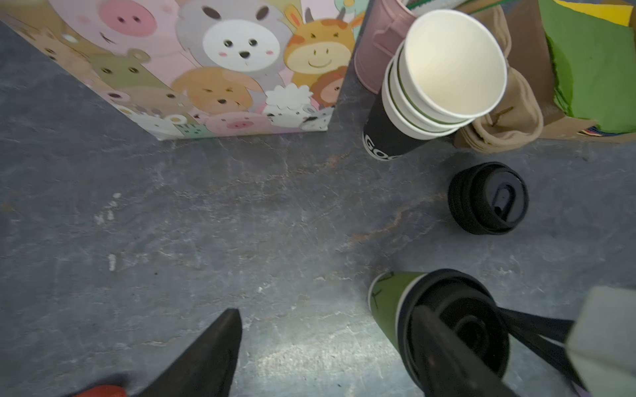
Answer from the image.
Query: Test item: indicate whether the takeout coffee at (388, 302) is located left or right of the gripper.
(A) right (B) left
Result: A
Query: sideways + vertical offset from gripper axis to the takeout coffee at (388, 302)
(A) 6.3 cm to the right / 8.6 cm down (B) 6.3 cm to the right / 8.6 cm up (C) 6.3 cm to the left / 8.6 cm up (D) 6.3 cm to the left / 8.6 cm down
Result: A
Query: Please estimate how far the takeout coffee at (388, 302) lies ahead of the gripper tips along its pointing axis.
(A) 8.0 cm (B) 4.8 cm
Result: A
